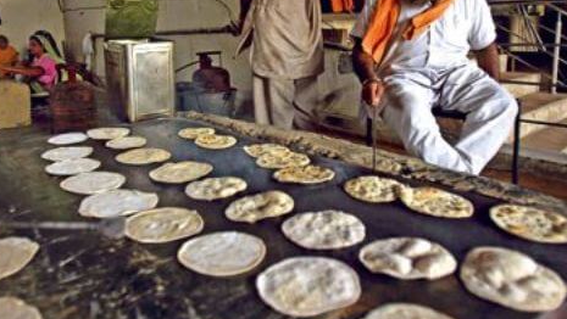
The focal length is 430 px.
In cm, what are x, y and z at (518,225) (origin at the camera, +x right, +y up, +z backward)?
(64, -18, -130)

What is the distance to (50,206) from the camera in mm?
1355

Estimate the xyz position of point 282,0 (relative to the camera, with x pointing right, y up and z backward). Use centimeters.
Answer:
(-1, 105, -276)

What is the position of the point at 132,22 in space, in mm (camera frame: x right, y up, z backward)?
(-1257, 1138, -3350)

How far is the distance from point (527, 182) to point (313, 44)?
5.17 ft

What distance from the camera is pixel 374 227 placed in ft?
4.27

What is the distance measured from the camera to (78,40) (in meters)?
8.02

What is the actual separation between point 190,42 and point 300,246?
4247 mm

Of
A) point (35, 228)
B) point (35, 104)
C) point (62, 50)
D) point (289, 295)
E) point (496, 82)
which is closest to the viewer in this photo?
point (289, 295)

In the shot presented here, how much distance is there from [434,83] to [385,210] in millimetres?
1449

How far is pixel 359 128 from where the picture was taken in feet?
12.8

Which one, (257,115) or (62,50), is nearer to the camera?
(257,115)

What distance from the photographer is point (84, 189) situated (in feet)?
4.87

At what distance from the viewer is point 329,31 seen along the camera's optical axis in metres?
3.87

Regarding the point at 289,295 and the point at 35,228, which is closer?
the point at 289,295

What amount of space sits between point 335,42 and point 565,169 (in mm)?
1942

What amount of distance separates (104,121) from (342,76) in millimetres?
2341

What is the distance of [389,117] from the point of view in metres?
2.49

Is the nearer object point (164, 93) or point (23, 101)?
point (164, 93)

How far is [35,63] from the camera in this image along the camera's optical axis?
5993mm

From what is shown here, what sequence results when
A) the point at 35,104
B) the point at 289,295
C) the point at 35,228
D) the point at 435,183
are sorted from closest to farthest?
the point at 289,295 < the point at 35,228 < the point at 435,183 < the point at 35,104

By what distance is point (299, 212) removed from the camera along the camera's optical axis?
4.53 feet

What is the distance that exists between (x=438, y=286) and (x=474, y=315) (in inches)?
4.1
